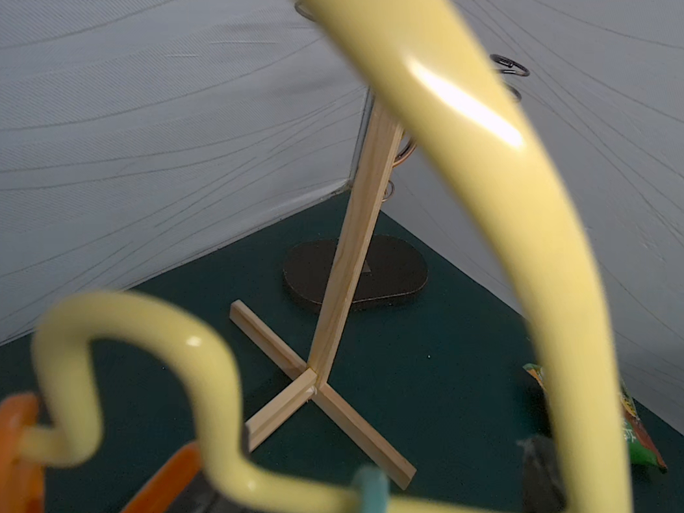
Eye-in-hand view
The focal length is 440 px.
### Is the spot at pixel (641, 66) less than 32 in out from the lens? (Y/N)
Y

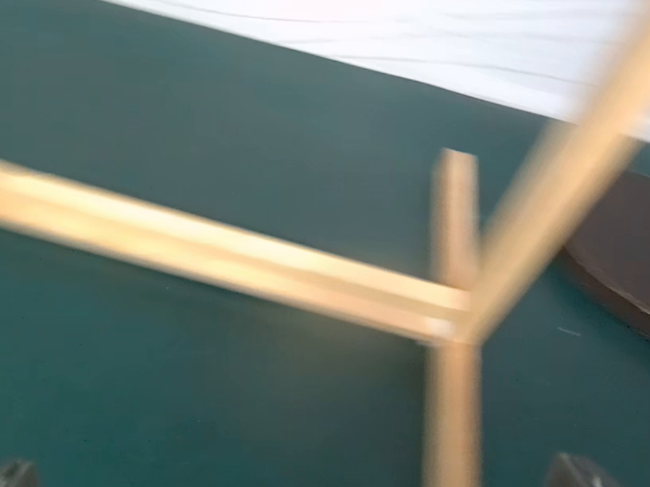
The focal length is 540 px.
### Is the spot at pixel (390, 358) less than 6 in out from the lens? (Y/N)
N

